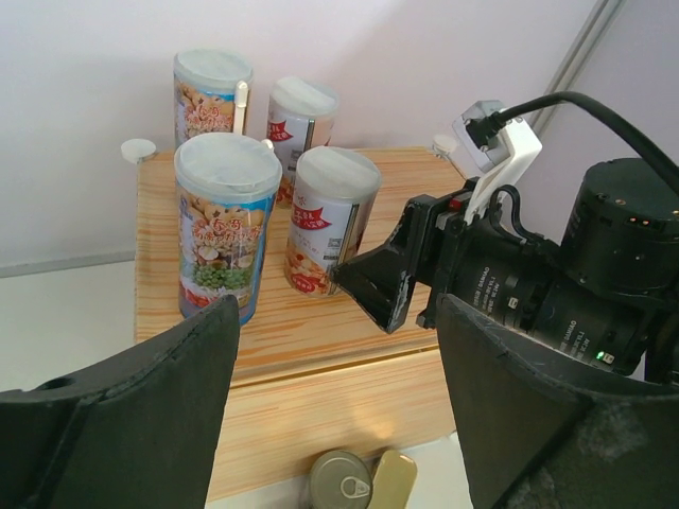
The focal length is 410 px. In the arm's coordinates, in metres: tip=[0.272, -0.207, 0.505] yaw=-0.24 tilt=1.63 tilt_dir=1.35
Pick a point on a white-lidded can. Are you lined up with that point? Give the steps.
White-lidded can: at (337, 182)
Going straight down, the gripper lands at: (287, 461)
Gap right in the image: about 0.012 m
Gap up in the image: about 0.162 m
Image right, in the arm's axes = (cos(yaw), sin(yaw)) = (cos(-0.24), sin(-0.24)) = (0.971, -0.238)
Image up, in the arm's axes = (-sin(yaw), cos(yaw)) = (0.238, 0.971)
Move = gap right * image right + gap up * image up = 0.012 * (0.971, -0.238) + 0.162 * (0.238, 0.971) = (0.050, 0.154) m
Target = tip + move = (0.272, -0.207) + (0.050, 0.154) = (0.322, -0.053) m
Distance to move = sqrt(0.050^2 + 0.154^2) = 0.162 m
Lined up (within 0.02 m)? 0.162 >= 0.02, so no
